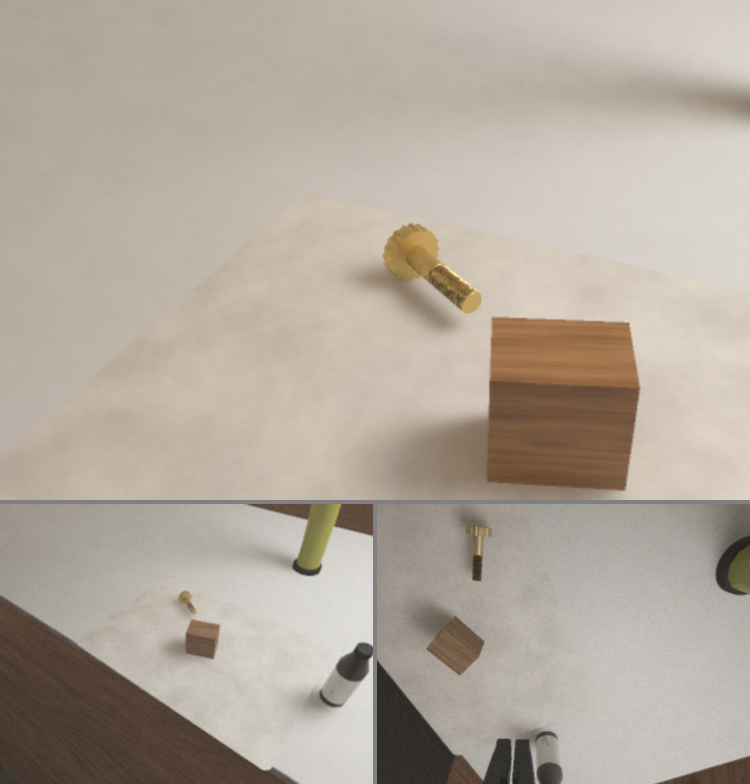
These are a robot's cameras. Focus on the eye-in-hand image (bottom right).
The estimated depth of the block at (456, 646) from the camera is 414 millimetres.
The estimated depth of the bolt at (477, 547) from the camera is 403 millimetres.
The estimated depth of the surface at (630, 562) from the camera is 469 millimetres.
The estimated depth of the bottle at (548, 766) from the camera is 495 millimetres.
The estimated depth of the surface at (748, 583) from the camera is 436 millimetres.
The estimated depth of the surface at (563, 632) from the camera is 501 millimetres.
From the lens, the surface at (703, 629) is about 534 millimetres away.
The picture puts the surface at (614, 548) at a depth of 458 millimetres.
